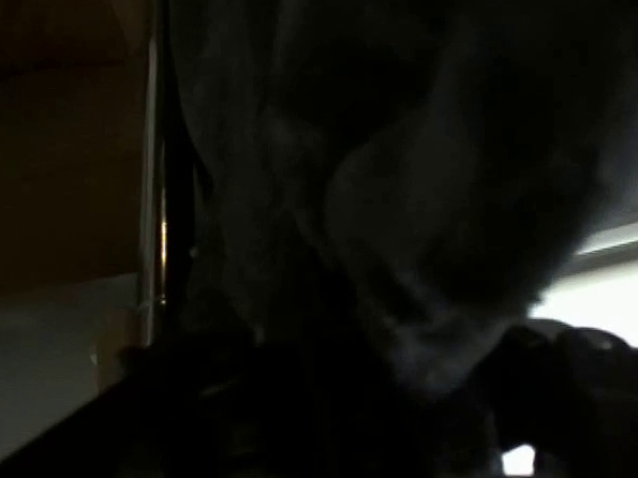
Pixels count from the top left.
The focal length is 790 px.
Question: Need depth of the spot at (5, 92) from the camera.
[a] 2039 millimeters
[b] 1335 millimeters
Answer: [b] 1335 millimeters

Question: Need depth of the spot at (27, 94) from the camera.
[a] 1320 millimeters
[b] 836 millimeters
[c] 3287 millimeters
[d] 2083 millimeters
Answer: [a] 1320 millimeters

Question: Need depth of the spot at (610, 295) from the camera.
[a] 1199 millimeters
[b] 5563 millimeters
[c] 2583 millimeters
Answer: [a] 1199 millimeters

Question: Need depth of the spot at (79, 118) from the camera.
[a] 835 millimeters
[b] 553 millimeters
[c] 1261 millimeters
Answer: [c] 1261 millimeters

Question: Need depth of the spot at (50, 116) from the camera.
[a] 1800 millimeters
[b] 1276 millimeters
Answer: [b] 1276 millimeters

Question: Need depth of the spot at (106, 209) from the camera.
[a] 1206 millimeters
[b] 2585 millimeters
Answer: [a] 1206 millimeters

